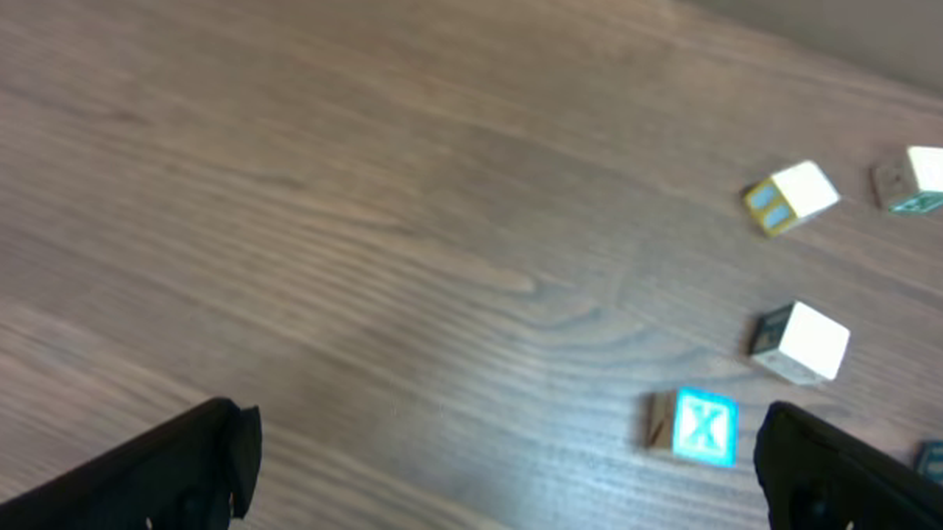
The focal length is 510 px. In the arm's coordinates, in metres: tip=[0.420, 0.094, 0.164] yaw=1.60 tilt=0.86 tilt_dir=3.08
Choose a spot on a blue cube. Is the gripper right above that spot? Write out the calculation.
Blue cube: at (692, 415)
Going straight down, the gripper lands at: (453, 449)
Offset right in the picture ≈ 0.111 m
Offset up in the picture ≈ 0.016 m
Picture right, in the arm's axes = (cos(yaw), sin(yaw)) = (cos(1.60), sin(1.60)) = (-0.029, 1.000)
Picture up, in the arm's axes = (-sin(yaw), cos(yaw)) = (-1.000, -0.029)
Move = offset right × picture right + offset up × picture up = 0.111 × (-0.029, 1.000) + 0.016 × (-1.000, -0.029) = (-0.019, 0.111) m
New position = tip + move = (0.420, 0.094) + (-0.019, 0.111) = (0.401, 0.205) m
Distance to move = √((-0.019)² + 0.111²) = 0.113 m
Lined up (within 0.02 m)? 0.113 ≥ 0.02, so no
